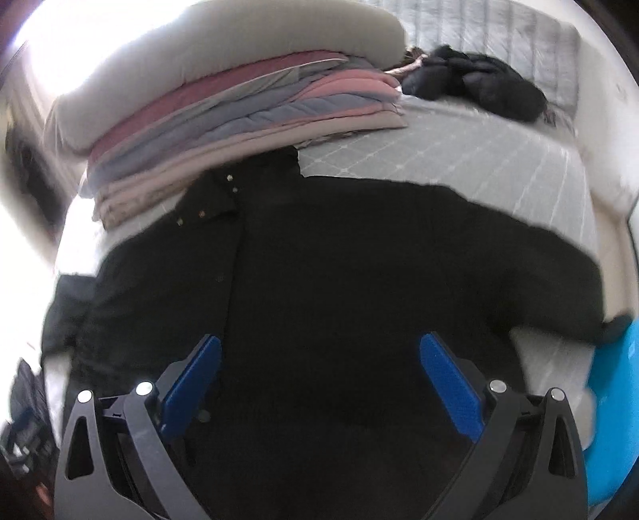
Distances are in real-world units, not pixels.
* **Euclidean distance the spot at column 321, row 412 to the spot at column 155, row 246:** 334 mm
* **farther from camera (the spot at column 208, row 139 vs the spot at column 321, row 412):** the spot at column 208, row 139
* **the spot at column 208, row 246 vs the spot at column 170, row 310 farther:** the spot at column 208, row 246
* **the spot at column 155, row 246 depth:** 323 mm
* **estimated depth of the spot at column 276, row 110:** 465 mm
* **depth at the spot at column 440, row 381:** 89 mm
